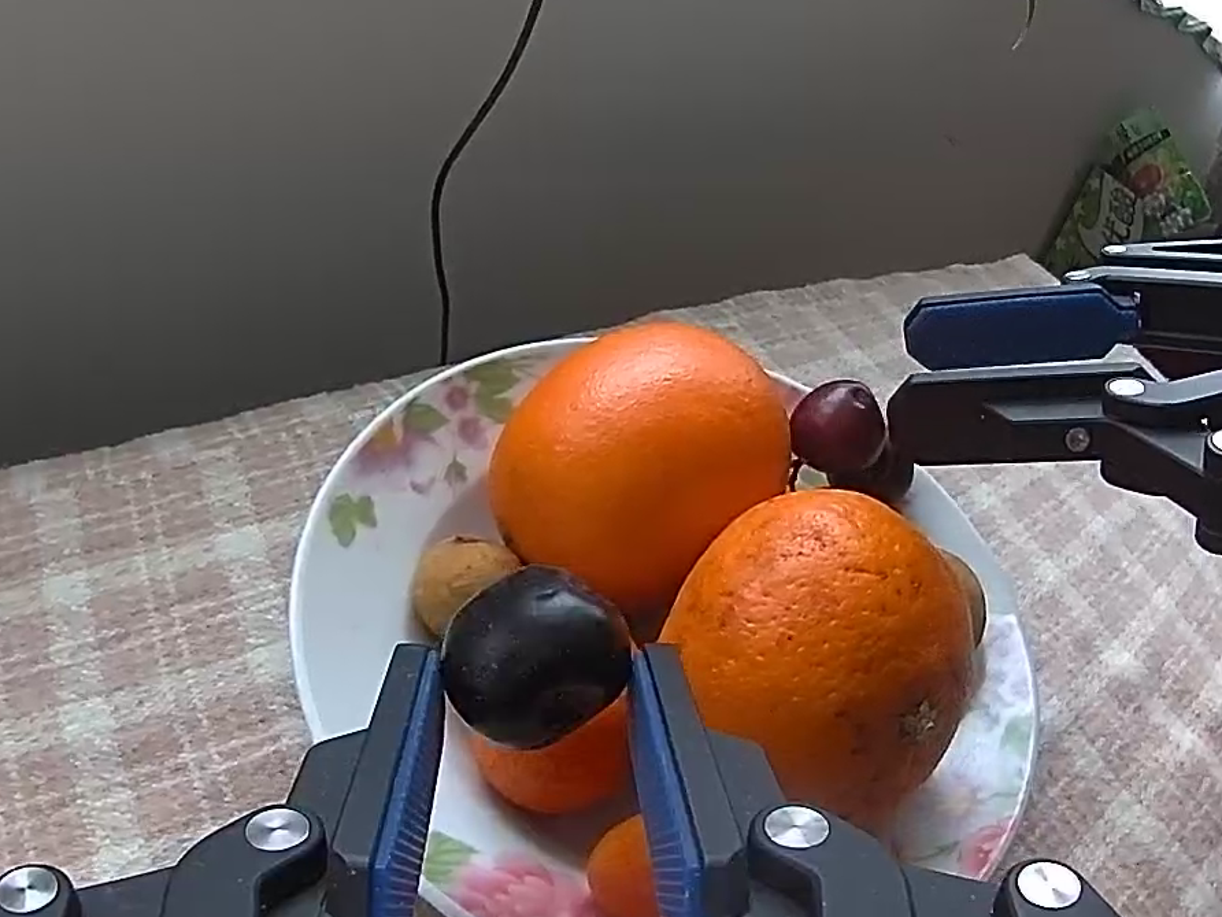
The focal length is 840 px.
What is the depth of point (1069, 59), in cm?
53.9
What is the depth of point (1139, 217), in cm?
64.1
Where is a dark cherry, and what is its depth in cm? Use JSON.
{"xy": [536, 657], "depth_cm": 11.3}
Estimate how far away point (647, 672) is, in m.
0.114
